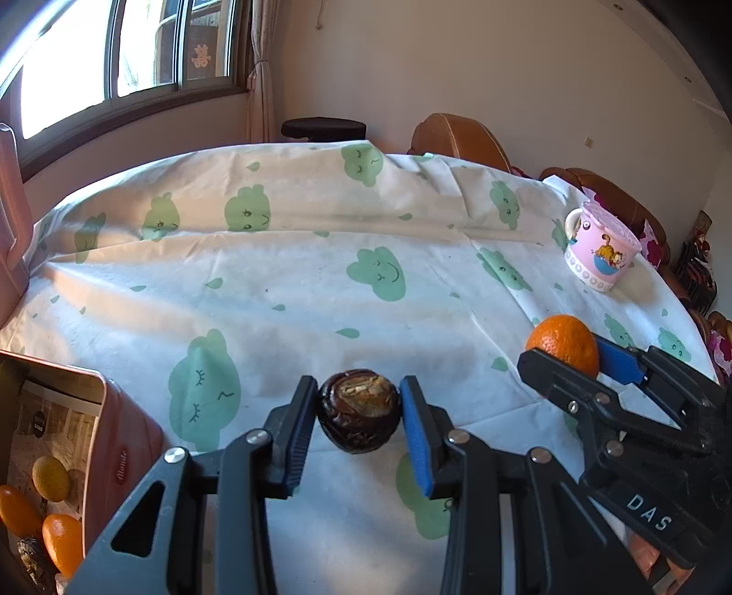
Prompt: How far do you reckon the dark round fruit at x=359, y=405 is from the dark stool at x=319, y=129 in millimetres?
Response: approx. 1883 mm

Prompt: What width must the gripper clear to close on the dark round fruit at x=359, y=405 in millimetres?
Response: approx. 33 mm

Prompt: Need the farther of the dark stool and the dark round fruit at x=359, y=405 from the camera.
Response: the dark stool

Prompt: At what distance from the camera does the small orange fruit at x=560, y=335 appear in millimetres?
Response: approx. 107 mm

